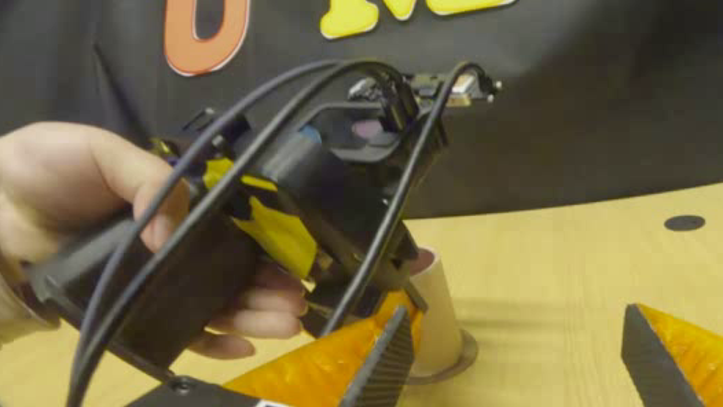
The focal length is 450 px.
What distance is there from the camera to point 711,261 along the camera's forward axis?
1.118 ft

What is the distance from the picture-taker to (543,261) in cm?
46.8

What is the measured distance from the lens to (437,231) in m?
0.65

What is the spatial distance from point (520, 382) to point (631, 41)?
20.58 inches

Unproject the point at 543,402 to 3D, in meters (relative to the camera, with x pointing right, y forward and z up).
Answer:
(0.109, 0.264, -0.165)

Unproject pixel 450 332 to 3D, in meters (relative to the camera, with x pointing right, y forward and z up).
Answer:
(0.061, 0.331, -0.116)

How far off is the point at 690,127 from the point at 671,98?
59 mm

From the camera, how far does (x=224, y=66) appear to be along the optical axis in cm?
85.5

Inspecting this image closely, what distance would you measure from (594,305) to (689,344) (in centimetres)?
28.9

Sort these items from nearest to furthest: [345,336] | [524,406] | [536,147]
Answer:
[345,336]
[524,406]
[536,147]

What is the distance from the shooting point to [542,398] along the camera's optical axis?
269 millimetres

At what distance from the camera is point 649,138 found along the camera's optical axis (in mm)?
529

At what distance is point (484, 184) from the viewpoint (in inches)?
26.54

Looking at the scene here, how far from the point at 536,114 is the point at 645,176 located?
200mm

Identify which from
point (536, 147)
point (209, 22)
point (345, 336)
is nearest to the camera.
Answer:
point (345, 336)

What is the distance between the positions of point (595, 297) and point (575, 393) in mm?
141

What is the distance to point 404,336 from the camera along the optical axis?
0.494 feet

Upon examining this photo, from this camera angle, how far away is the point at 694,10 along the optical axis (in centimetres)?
41.9

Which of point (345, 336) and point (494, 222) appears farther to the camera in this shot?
point (494, 222)

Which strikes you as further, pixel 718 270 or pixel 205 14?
pixel 205 14

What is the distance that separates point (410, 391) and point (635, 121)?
1.680 feet

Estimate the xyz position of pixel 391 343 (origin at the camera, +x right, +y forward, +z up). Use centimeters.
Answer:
(0.6, 13.7, -5.1)

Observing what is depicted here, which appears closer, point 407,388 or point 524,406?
point 524,406
